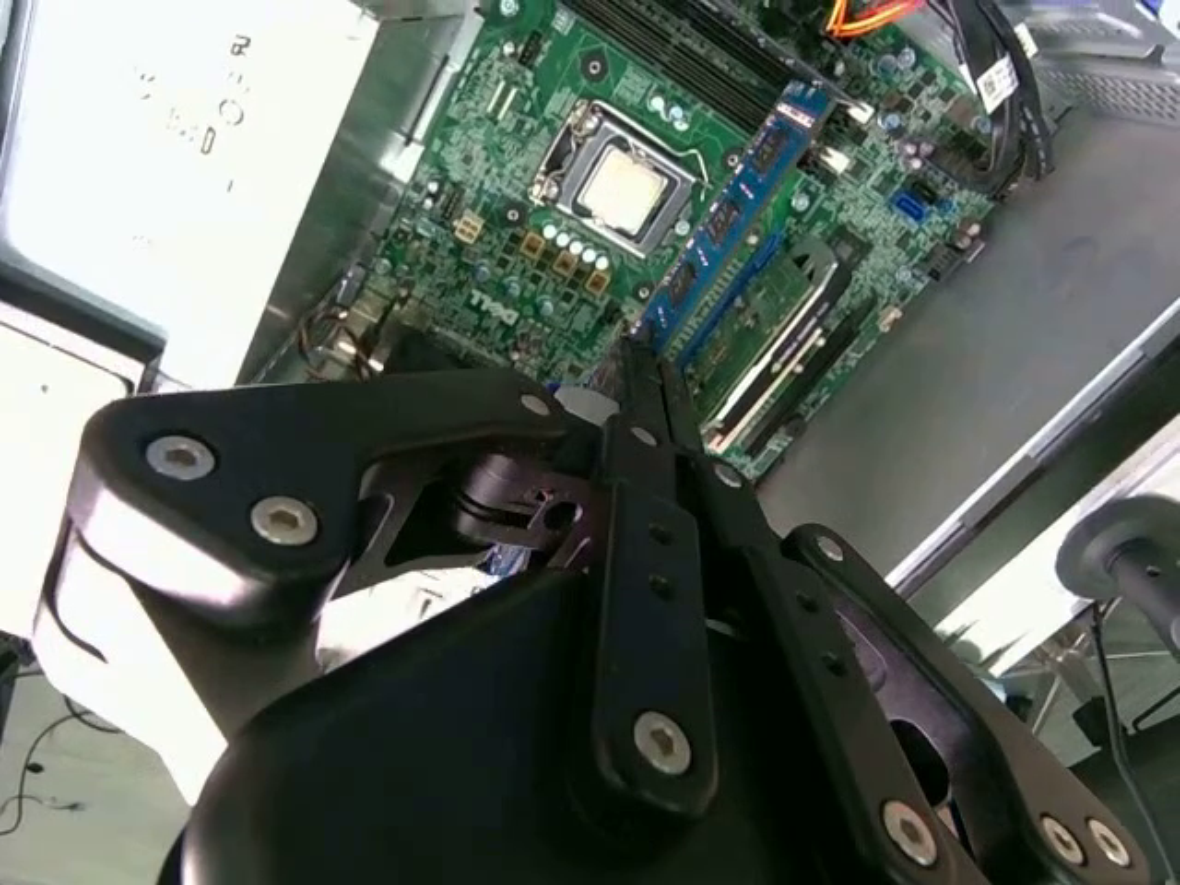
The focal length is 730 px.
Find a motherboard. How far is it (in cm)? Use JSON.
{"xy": [633, 170], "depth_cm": 33.5}
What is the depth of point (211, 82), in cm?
19.2
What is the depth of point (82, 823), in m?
1.806
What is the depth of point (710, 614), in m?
0.106
